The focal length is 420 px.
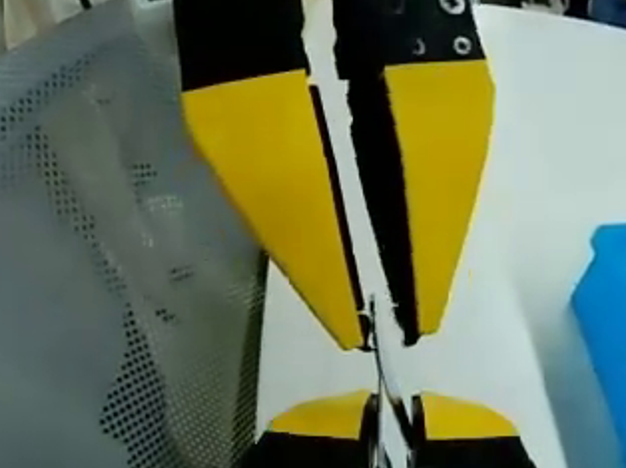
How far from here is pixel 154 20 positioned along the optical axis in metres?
0.06

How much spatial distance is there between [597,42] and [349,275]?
0.67 meters

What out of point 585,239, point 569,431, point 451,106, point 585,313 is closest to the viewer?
point 451,106

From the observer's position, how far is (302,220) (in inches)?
2.48

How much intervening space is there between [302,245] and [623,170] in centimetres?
33.8

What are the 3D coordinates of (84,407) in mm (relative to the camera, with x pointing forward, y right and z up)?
(162, -108, -81)

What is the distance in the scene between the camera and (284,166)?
6.2 centimetres

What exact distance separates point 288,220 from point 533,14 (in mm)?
724

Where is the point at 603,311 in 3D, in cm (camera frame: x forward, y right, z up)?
(16.6, 13.7, -4.2)

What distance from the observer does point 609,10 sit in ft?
4.57

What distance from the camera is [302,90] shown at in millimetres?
63

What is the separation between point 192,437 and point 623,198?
0.33 m

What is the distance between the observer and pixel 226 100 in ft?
0.21

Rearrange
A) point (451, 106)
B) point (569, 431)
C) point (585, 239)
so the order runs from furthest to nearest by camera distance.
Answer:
point (585, 239) → point (569, 431) → point (451, 106)

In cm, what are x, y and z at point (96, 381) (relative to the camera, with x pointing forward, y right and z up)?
(17.4, -10.5, -7.1)

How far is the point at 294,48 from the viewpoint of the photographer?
6.4 cm

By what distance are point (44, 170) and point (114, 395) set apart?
108 mm

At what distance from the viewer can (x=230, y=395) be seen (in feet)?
0.69

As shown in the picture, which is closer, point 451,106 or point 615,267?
point 451,106

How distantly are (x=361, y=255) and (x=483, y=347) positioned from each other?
84 mm

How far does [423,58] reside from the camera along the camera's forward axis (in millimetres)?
64

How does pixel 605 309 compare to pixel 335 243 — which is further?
pixel 605 309

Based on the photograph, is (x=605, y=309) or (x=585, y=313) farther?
(x=585, y=313)
